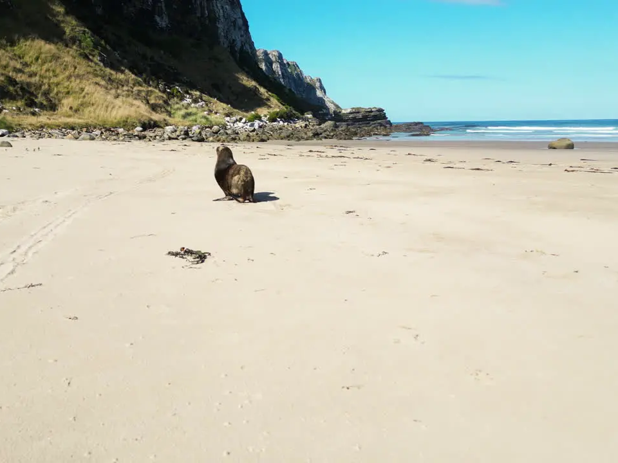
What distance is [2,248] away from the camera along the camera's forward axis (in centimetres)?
501

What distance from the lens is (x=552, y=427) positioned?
2.40 meters

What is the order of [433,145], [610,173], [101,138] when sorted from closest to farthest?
[610,173] → [101,138] → [433,145]

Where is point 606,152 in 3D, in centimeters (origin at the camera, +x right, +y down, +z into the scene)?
(1149, -308, 2150)

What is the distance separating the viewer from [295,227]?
254 inches

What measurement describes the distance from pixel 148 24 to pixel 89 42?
49.6 ft

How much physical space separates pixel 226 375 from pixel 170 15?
56.9 meters

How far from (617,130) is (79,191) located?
175 feet

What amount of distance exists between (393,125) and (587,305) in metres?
67.7

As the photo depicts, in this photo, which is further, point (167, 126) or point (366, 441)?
point (167, 126)

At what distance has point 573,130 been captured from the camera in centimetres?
5530

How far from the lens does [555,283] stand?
4.42 m

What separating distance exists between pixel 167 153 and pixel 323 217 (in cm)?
1102

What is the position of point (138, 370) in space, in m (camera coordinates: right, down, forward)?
(-0.88, 0.72, 2.80)

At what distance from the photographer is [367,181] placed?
11.3 m

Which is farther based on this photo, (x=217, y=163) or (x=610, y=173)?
(x=610, y=173)

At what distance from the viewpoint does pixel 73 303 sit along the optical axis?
370cm

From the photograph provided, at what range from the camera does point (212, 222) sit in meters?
6.72

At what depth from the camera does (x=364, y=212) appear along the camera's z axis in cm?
758

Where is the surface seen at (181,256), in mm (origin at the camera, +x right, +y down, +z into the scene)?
(-1165, 227, 4979)

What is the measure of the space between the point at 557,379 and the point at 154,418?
1990mm

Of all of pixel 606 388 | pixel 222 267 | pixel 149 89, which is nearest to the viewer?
pixel 606 388

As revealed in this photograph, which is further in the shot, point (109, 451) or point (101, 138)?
point (101, 138)
